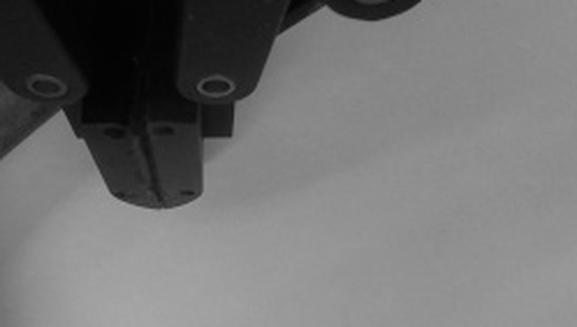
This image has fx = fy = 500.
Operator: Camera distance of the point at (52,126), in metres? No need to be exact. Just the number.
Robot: 0.11
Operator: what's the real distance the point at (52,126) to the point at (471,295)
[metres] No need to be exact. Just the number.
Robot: 0.11
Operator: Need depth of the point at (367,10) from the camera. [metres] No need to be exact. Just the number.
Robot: 0.06
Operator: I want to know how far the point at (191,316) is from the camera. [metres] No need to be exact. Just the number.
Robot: 0.12
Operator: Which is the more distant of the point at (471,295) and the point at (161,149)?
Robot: point at (471,295)
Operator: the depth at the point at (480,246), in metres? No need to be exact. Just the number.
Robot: 0.12
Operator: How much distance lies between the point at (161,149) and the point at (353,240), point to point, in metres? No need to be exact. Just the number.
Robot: 0.06
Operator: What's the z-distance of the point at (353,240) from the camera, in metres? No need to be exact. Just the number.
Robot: 0.12
